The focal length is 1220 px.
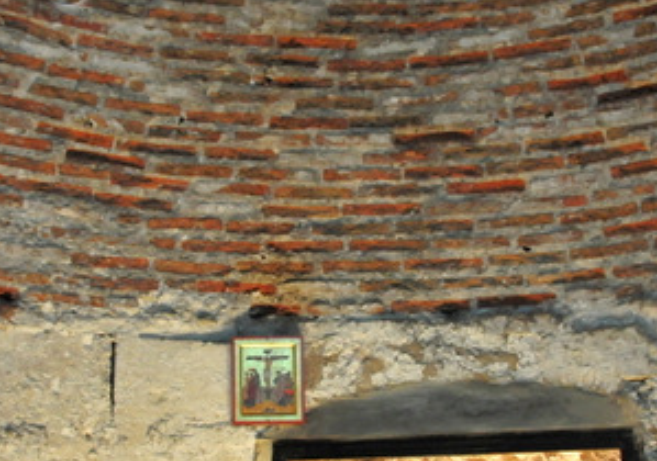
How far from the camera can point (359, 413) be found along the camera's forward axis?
473 centimetres

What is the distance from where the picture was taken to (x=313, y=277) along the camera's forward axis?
4837mm

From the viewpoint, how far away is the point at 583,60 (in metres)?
4.64

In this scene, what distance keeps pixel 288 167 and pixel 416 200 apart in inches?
20.5

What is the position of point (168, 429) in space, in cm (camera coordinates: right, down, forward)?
(-62, 77, 464)

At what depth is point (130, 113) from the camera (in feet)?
15.5

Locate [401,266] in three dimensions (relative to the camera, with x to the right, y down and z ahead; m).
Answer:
(0.29, 0.14, 4.82)

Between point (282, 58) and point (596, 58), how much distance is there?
3.95 ft

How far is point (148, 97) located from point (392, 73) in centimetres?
96

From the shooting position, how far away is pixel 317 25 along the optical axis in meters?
4.84

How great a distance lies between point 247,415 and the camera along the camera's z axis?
4688mm

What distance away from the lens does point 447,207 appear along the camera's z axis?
480 centimetres

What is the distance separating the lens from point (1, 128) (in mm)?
4534

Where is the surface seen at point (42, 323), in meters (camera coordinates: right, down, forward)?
(-1.08, 0.35, 4.57)

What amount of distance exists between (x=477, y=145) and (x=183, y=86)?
1.17 meters

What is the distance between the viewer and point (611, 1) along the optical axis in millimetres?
4588

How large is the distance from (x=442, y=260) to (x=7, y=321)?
5.54 ft

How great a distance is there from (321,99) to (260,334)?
0.96m
